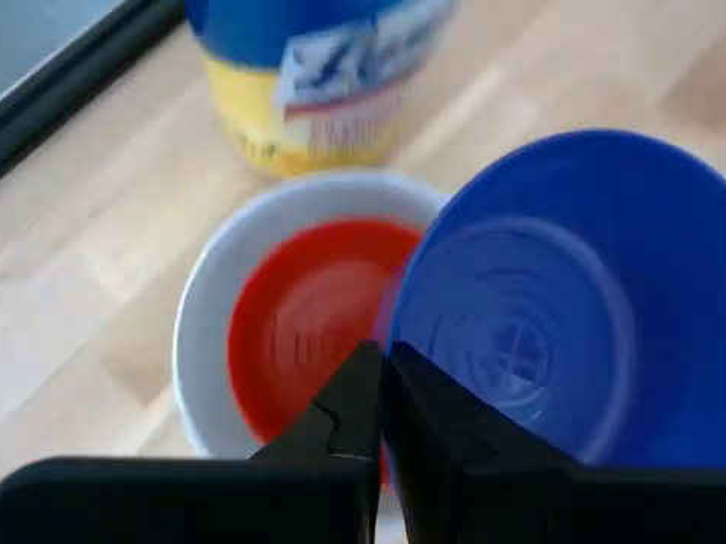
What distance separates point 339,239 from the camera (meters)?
Estimated at 0.235 meters.
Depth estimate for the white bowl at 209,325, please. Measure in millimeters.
Roughly 210 millimeters.
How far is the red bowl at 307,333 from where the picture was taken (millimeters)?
I'd estimate 252 millimeters.
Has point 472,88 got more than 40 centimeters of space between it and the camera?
No.
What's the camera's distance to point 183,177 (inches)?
Point 183,177 sits about 10.4 inches away.
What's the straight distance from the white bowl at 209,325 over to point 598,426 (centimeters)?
15.3 centimeters
